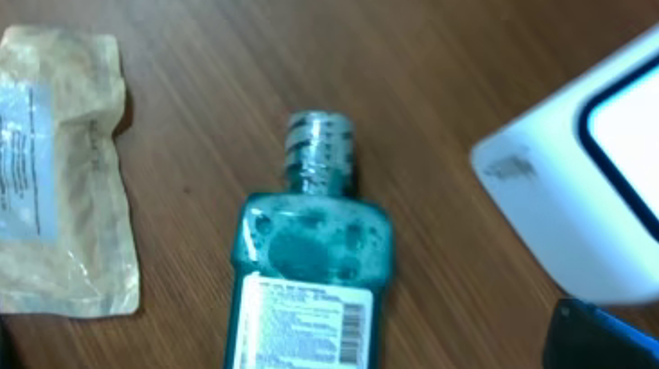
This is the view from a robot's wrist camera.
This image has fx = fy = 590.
> If we only count the gripper's forward direction, how far is the bottle from the fingertips? No need to be exact.
Around 13 centimeters.
> Find the left/right offset of the bottle relative to the tips of the gripper. No need to be exact.
Right 2 centimeters.
